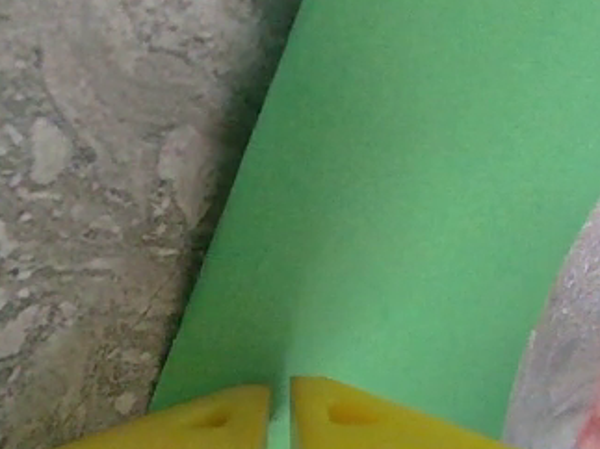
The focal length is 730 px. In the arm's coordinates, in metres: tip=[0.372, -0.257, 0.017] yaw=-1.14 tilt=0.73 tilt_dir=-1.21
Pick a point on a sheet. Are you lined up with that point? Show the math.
Sheet: at (530, 32)
Spot straight below the gripper: (263, 411)
Gap right in the picture: about 0.047 m
Gap up in the picture: about 0.041 m
Picture right, in the arm's axes = (cos(yaw), sin(yaw)) = (cos(-1.14), sin(-1.14)) = (0.418, -0.909)
Picture up, in the arm's axes = (-sin(yaw), cos(yaw)) = (0.909, 0.418)
Move = gap right * picture right + gap up * picture up = 0.047 * (0.418, -0.909) + 0.041 * (0.909, 0.418) = (0.057, -0.026) m
Goal = tip + move = (0.372, -0.257) + (0.057, -0.026) = (0.429, -0.283) m
Length of the move = sqrt(0.057^2 + (-0.026)^2) = 0.063 m
Lined up (within 0.02 m)? 0.063 >= 0.02, so no
